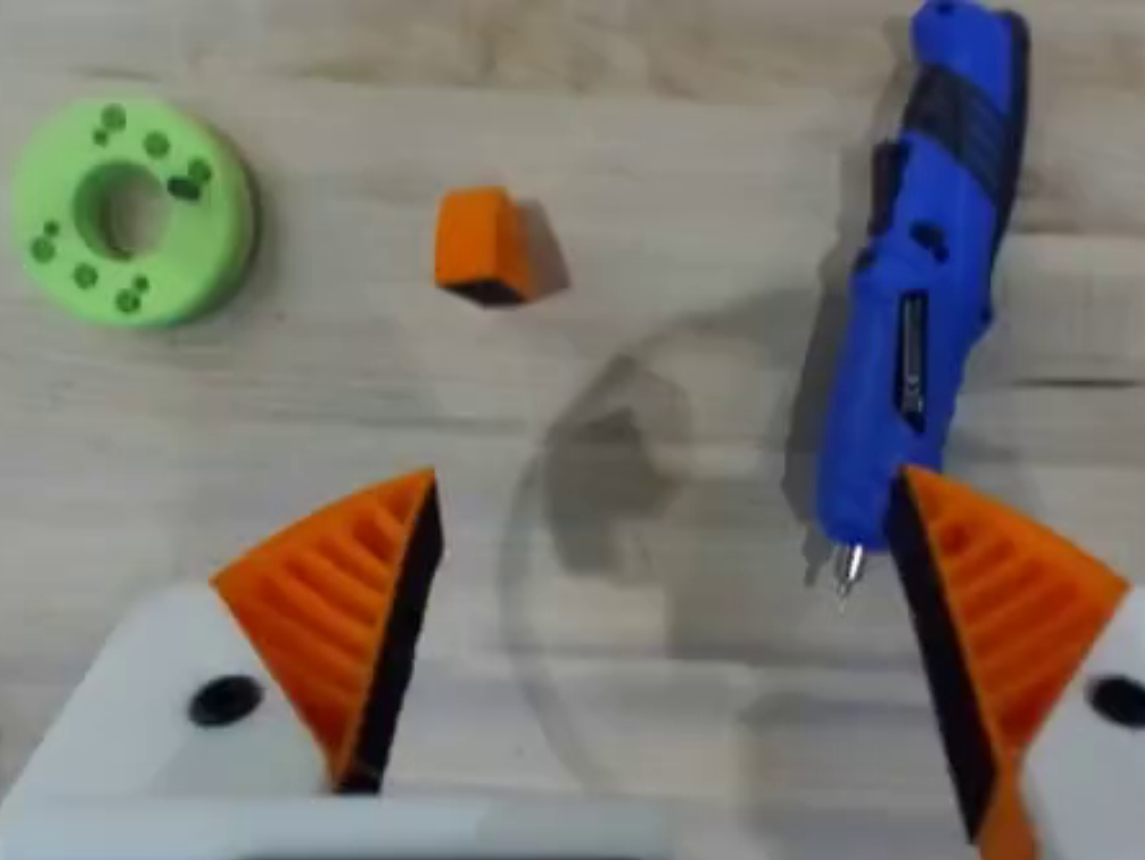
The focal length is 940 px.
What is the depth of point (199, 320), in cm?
38.5
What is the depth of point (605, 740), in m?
0.394
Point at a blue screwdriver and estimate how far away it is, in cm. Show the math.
Location: (925, 258)
Opposite edges: (850, 282), (992, 310)
Apparent size = sqrt((992 - 850)**2 + (310 - 282)**2) = 145 px
Actual size ~ 5.3 cm
Depth = focal length * actual size / apparent size = 940 * 5.3 / 145 = 34.4 cm
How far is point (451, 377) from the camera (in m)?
0.385
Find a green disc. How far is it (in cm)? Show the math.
Location: (135, 209)
Opposite edges: (11, 212), (258, 212)
Apparent size = 258 - 11 = 247 px
Actual size ~ 9.2 cm
Depth = focal length * actual size / apparent size = 940 * 9.2 / 247 = 35.0 cm
